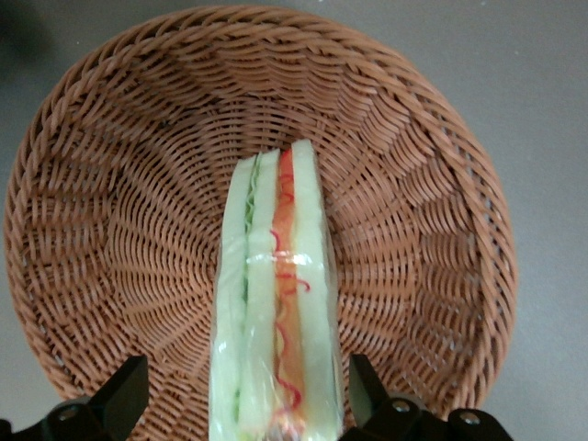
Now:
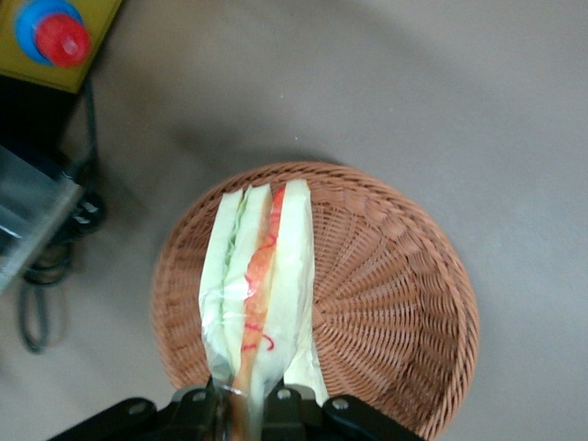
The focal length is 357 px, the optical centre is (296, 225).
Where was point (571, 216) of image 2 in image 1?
out of view
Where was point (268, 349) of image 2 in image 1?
moved
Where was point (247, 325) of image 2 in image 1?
moved
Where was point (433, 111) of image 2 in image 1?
[543, 29]
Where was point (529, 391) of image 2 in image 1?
out of view
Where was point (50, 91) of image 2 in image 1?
out of view
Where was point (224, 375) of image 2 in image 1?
on the gripper
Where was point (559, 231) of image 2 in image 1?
out of view
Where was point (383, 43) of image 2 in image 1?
out of view
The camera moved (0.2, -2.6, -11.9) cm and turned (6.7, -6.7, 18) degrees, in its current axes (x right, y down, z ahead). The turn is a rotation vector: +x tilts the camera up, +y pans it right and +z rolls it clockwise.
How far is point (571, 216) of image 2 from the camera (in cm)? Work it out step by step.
Match in image 1: out of view, so can't triangulate
Estimated depth ≈ 30.3 cm
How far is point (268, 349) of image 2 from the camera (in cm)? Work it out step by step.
Match in image 1: it moved, so can't triangulate
Estimated depth ≈ 12.7 cm
